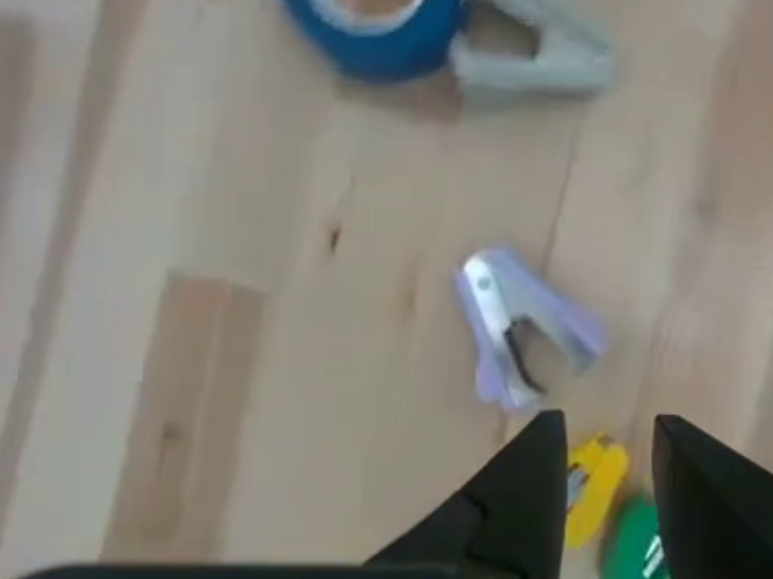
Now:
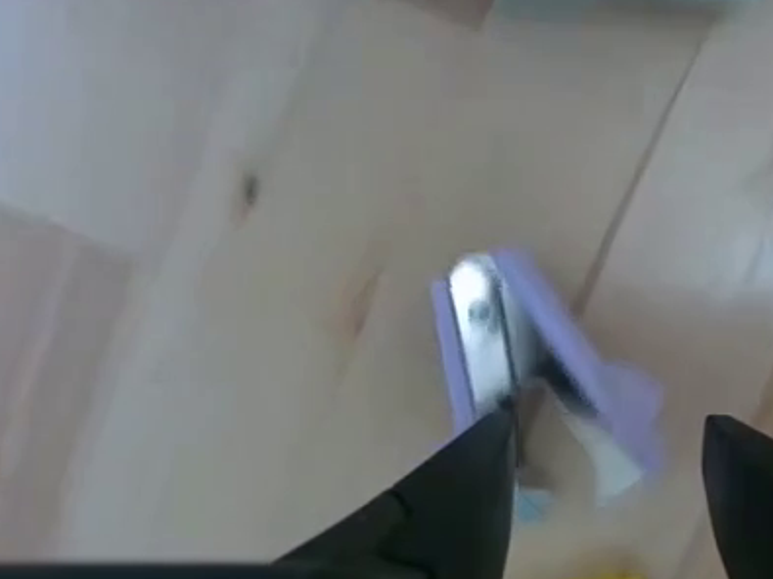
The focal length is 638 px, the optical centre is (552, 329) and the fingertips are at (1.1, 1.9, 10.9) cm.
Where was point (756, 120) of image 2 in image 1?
[623, 152]
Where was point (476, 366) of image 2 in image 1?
[487, 316]
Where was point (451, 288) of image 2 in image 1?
[466, 274]
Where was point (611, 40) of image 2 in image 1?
[532, 119]
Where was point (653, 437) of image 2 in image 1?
[600, 342]
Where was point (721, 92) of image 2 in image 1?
[600, 139]
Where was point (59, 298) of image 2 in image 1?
[221, 323]
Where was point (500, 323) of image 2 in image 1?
[499, 287]
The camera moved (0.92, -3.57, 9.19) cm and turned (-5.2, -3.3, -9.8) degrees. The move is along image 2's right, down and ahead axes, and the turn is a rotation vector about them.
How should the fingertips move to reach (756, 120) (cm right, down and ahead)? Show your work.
Match in image 1: (623, 152)
Lens distortion: small
With the camera's turn undone = (623, 152) rotated by (5.2, 3.3, 9.8) degrees = (698, 105)
Parallax in x = 698 − 756 = -58 px
Pixels from centre = 698 − 552 = 146 px
Depth = (focal length × move right − pixels from centre × move ahead) ÷ parallax = (638 × 0.92 − 146 × 9.19) ÷ (-58) = (586.96 − 1341.74) ÷ (-58) = -754.78 ÷ (-58) = 13.0 cm
Right of the camera = (x − centre x) × depth ÷ focal length = (756 − 552) × 13.0 ÷ 638 = 4.2 cm
Down from the camera = (y − centre y) × depth ÷ focal length = (120 − 329) × 13.0 ÷ 638 = -4.3 cm
Offset = (right, down, depth) − fingertips = (4.2, -4.3, 13.0) − (1.1, 1.9, 10.9) = (3.1, -6.2, 2.1) cm
Would closing now pinch that exact spot? no
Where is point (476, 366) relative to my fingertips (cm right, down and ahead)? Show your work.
Match in image 1: (487, 316)
Lens distortion: small
With the camera's turn undone = (487, 316) rotated by (5.2, 3.3, 9.8) degrees = (532, 250)
Parallax in y = 250 − 366 = -116 px
Pixels from centre = 250 − 329 = -79 px
Depth = (focal length × move down − pixels from centre × move ahead) ÷ parallax = (638 × (-3.57) − (-79) × 9.19) ÷ (-116) = (-2277.66 − (-726.01)) ÷ (-116) = -1551.65 ÷ (-116) = 13.4 cm
Right of the camera = (x − centre x) × depth ÷ focal length = (476 − 552) × 13.4 ÷ 638 = -1.6 cm
Down from the camera = (y − centre y) × depth ÷ focal length = (366 − 329) × 13.4 ÷ 638 = 0.8 cm
Offset = (right, down, depth) − fingertips = (-1.6, 0.8, 13.4) − (1.1, 1.9, 10.9) = (-2.7, -1.1, 2.5) cm
Would closing now pinch that exact spot? no
